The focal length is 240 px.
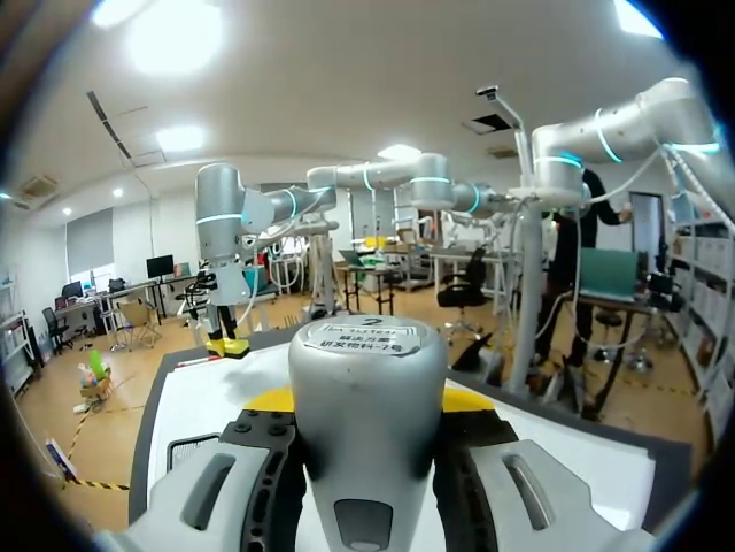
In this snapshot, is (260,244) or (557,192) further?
(260,244)

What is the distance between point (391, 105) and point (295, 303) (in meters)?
3.338

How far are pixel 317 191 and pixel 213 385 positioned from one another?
68.7cm

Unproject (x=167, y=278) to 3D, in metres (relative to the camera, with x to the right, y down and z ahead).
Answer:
(-3.910, -0.112, 3.371)

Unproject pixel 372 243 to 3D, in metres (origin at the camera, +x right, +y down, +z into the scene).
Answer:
(-0.023, -0.868, 5.039)

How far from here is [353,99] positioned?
214.4 centimetres

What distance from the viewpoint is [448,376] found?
47.5 cm

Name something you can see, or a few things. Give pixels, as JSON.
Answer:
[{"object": "probe", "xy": [365, 365]}]

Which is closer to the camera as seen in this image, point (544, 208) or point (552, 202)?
point (552, 202)

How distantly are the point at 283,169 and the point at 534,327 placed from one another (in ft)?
15.430

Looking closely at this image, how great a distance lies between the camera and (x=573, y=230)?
775 millimetres

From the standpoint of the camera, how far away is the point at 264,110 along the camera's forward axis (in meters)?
2.056

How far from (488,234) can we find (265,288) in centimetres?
316.3

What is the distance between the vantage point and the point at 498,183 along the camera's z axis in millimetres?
4149

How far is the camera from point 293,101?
6.569ft

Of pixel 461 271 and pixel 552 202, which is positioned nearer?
pixel 552 202

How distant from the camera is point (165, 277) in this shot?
3.348 metres

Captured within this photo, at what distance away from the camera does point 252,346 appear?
2.161ft
